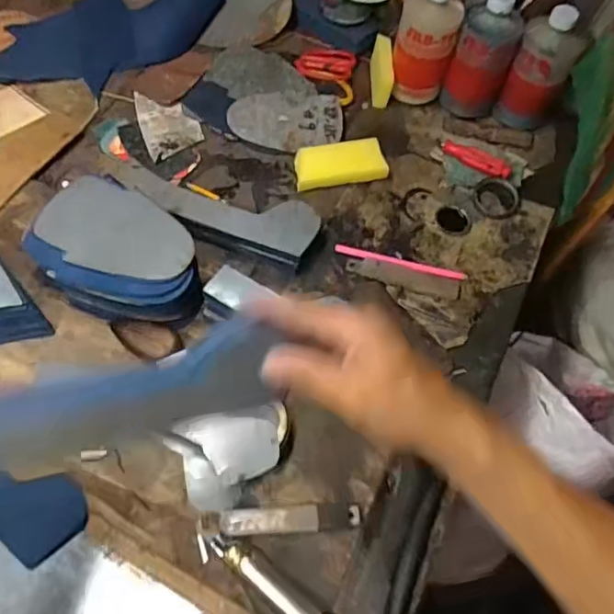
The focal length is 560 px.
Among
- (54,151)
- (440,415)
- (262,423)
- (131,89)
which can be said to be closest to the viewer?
(440,415)

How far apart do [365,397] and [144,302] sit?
28.3 cm

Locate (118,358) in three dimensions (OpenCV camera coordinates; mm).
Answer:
(-185, 50, 552)

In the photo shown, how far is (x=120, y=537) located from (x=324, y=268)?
0.341m

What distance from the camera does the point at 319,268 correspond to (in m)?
0.642

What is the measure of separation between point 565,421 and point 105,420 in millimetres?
536

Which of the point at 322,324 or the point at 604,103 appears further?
the point at 604,103

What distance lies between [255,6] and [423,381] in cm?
67.9

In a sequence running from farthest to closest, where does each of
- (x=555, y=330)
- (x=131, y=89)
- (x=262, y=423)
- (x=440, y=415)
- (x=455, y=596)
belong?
(x=455, y=596), (x=555, y=330), (x=131, y=89), (x=262, y=423), (x=440, y=415)

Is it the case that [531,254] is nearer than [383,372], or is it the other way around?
[383,372]

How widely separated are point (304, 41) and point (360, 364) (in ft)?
2.165

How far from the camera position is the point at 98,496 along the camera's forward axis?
0.487 meters

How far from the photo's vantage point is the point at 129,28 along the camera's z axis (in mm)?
792

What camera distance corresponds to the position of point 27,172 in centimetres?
65.6

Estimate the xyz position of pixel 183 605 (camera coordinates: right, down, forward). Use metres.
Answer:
(-0.095, 0.229, 0.432)

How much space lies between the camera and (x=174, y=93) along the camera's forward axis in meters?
0.738

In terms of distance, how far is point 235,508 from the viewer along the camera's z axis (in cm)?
48.8

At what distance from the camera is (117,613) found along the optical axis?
0.430 metres

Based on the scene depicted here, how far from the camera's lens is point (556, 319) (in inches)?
38.12

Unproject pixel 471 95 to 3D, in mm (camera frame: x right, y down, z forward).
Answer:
(214, -275, 731)

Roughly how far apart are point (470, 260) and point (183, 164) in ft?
1.208

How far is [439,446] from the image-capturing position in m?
0.323

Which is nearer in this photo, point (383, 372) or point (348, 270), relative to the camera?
point (383, 372)
